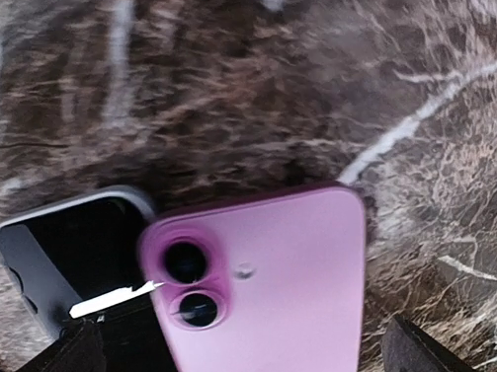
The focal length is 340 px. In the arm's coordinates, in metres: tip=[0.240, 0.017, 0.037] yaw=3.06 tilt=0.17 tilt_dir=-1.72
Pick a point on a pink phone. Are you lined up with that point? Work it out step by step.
Pink phone: pixel (258, 303)
Spot straight below the gripper: (244, 320)
Error right in the picture ≈ 0.004 m
Error up in the picture ≈ 0.006 m
Picture right, in the arm's axes = (cos(yaw), sin(yaw)) = (cos(3.06), sin(3.06)) = (-0.997, 0.082)
Picture up, in the arm's axes = (-sin(yaw), cos(yaw)) = (-0.082, -0.997)
Move = error right × picture right + error up × picture up = 0.004 × (-0.997, 0.082) + 0.006 × (-0.082, -0.997) = (-0.004, -0.006) m
Goal = tip + move = (0.240, 0.017) + (-0.004, -0.006) = (0.236, 0.011) m
Length of the move = √((-0.004)² + (-0.006)²) = 0.007 m
Lined up (within 0.02 m)? 0.007 < 0.02, so yes
